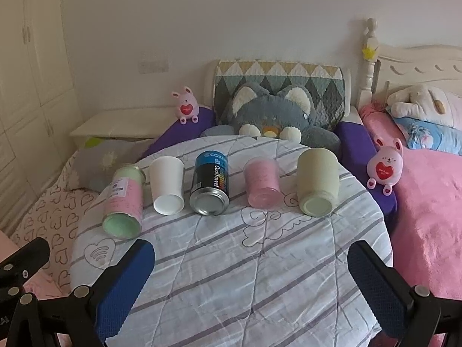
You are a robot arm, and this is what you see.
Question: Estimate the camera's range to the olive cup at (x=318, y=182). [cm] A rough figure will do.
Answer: 34 cm

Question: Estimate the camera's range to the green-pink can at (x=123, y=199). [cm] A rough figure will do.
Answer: 32 cm

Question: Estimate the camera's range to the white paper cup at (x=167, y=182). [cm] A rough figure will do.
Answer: 36 cm

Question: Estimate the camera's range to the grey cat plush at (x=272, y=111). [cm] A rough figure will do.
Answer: 96 cm

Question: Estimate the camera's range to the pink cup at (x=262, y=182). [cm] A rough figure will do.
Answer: 36 cm

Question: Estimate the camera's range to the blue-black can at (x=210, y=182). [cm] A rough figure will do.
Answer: 35 cm

